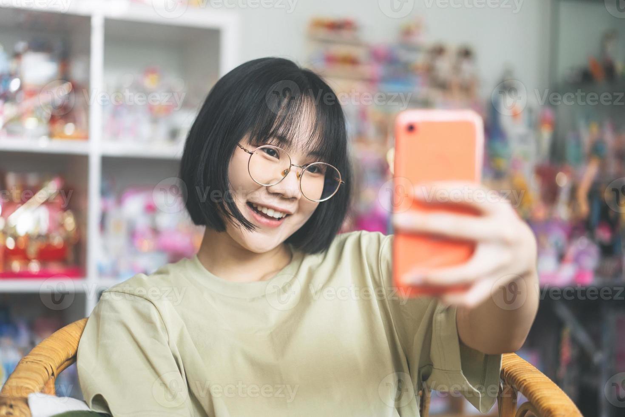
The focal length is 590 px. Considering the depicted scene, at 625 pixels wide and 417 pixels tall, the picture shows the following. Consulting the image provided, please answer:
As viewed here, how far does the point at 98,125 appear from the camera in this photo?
1.75m

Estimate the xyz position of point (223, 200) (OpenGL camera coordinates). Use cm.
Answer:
(-14, 1, -95)

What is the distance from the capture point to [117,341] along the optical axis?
0.87 metres

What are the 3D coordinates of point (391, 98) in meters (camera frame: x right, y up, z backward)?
(0.34, 0.47, -2.53)

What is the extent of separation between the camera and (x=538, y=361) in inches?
100

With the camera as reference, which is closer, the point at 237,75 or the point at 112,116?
the point at 237,75

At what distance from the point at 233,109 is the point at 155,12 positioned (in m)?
1.04

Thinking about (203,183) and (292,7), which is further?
(292,7)

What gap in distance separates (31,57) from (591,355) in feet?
7.39

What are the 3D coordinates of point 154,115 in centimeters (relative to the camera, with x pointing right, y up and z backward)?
(-51, 30, -191)

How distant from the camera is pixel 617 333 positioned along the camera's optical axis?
7.59 feet

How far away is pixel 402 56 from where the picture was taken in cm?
254

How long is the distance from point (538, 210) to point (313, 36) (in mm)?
1145

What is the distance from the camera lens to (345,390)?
0.90 m

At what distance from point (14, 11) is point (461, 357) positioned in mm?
1604

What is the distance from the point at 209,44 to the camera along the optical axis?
195 cm

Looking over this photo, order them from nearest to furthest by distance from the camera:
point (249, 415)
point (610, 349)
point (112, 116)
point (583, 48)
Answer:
point (249, 415) < point (112, 116) < point (610, 349) < point (583, 48)

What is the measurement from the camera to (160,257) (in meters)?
1.90

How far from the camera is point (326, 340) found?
0.93 metres

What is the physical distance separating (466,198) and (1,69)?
1.68m

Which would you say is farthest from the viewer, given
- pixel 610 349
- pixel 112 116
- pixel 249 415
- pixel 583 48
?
pixel 583 48

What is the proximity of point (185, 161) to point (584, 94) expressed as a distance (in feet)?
7.20

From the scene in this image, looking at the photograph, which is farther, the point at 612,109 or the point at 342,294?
the point at 612,109
